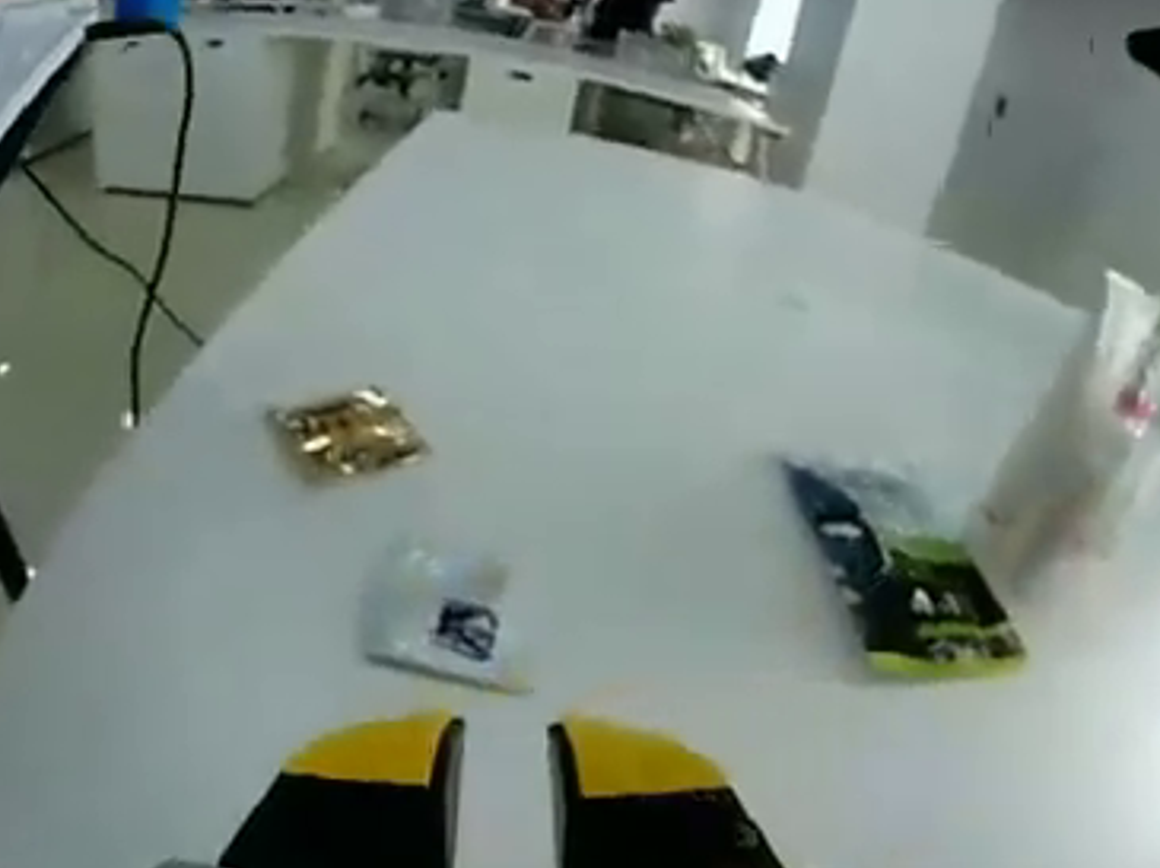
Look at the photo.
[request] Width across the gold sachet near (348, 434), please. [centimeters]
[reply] That'd be about 6.2 centimeters.
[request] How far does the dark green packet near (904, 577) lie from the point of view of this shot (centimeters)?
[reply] About 29.8 centimeters.
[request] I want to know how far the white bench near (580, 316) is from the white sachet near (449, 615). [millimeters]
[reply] Roughly 281 millimeters in a straight line.
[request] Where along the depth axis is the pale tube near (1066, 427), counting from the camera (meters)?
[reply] Approximately 0.272 meters.
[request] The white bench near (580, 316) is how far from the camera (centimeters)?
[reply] It's 47.7 centimeters away.
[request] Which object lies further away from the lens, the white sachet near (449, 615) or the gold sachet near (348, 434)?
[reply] the gold sachet
